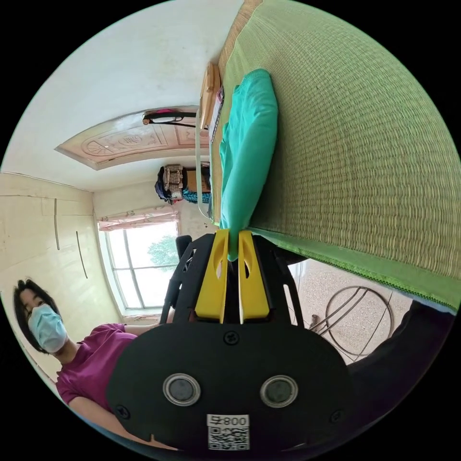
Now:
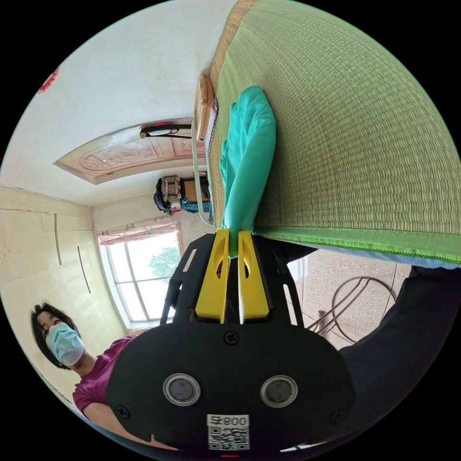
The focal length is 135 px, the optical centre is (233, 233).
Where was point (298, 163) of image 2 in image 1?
[308, 160]
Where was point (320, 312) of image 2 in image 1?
[313, 316]
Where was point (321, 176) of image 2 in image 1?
[336, 180]
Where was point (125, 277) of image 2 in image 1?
[122, 264]
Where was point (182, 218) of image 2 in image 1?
[183, 208]
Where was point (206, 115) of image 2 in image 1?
[211, 104]
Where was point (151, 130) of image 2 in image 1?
[154, 117]
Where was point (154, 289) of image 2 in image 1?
[151, 277]
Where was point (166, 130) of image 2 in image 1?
[170, 118]
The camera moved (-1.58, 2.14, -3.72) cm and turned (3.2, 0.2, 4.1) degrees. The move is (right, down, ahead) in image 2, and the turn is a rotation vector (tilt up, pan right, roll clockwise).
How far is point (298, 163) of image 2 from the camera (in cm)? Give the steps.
Same point in image 1: (308, 160)
Lens distortion: too large to triangulate
Estimated depth ≈ 20.9 cm
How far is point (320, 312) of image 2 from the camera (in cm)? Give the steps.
Same point in image 1: (313, 316)
Lens distortion: too large to triangulate
Estimated depth ≈ 87.5 cm
